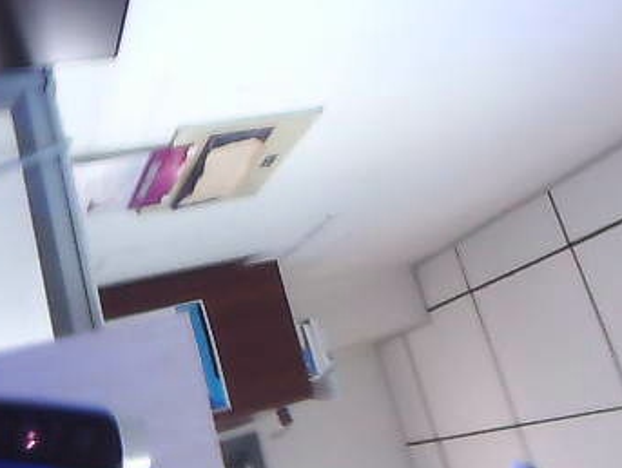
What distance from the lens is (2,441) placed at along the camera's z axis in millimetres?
299

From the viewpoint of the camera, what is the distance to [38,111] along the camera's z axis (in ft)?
2.767

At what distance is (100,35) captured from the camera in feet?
1.981

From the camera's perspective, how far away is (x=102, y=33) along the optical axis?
0.605 metres

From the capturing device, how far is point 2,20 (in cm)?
55.6

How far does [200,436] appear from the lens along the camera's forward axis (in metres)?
0.684

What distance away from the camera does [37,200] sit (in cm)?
84.3
